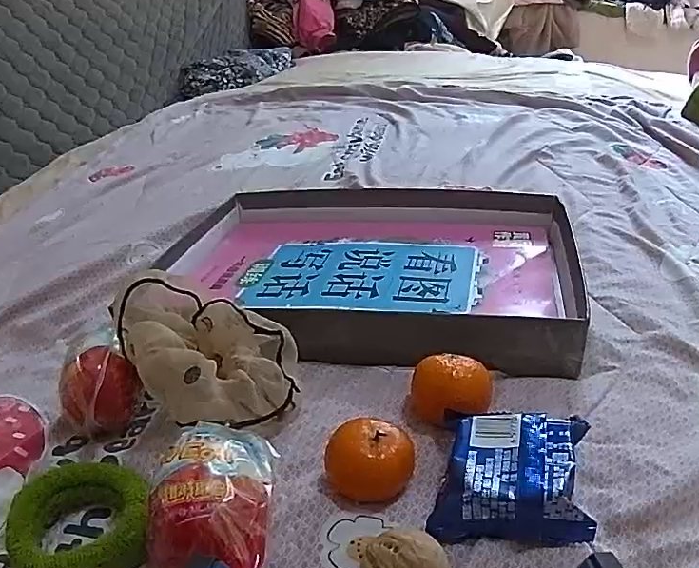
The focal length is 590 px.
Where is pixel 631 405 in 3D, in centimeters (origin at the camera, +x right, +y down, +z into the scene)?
(15.0, 6.0, 28.0)

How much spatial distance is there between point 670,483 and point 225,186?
56.3 centimetres

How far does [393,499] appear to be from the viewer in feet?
0.790

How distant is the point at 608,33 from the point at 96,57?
240.3cm

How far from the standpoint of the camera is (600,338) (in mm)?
340

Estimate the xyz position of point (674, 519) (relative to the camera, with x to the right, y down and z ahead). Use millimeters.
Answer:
(140, 96, 207)

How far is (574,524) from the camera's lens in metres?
0.204

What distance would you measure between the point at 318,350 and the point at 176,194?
398 millimetres

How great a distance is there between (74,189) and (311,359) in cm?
56.2

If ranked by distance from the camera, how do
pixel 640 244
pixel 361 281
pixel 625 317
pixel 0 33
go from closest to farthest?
pixel 625 317 < pixel 361 281 < pixel 640 244 < pixel 0 33

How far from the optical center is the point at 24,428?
0.311 meters

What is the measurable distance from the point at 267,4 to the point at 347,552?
2.120 m

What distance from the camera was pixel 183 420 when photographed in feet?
0.879

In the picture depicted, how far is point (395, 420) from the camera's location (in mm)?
286

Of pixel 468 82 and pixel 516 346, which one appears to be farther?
pixel 468 82

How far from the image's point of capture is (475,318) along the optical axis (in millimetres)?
313

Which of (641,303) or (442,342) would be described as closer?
(442,342)

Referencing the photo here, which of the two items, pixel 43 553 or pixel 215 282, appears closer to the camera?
pixel 43 553

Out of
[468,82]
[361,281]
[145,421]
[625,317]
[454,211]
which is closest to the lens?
[145,421]

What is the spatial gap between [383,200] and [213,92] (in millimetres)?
1086

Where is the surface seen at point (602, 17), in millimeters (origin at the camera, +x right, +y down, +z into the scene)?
(1192, -1401, 2525)

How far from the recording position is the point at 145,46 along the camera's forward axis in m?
1.339

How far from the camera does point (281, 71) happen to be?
1644 millimetres
